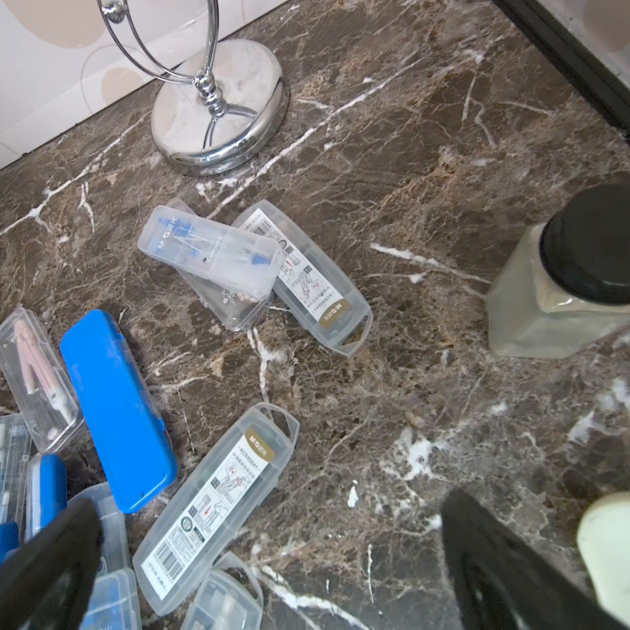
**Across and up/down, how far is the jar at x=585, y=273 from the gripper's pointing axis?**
right: 11.6 cm and up: 4.2 cm

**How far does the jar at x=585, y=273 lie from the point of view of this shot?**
around 13.0 cm

